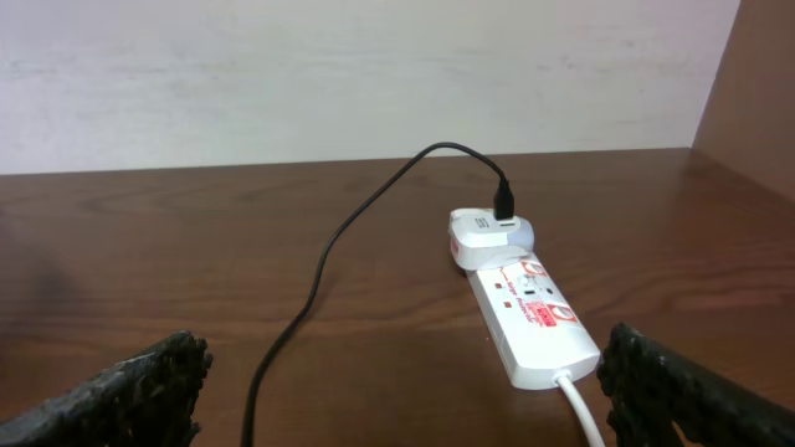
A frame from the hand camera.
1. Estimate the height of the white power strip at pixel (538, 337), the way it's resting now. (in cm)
I'd say 2.8 centimetres.
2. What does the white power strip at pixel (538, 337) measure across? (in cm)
Around 6.6 centimetres across.
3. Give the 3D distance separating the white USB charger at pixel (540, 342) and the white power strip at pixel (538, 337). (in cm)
Just about 0.5 centimetres.
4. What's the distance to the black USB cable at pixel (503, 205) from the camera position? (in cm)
35.0 centimetres.
